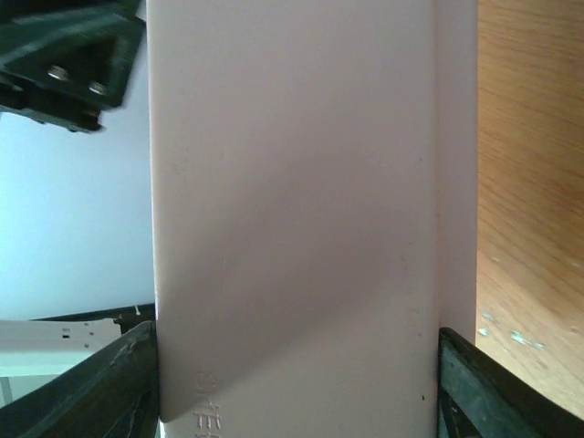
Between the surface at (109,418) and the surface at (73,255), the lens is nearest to the surface at (109,418).
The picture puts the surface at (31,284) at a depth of 732 mm.
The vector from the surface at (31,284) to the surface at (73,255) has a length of 105 mm.
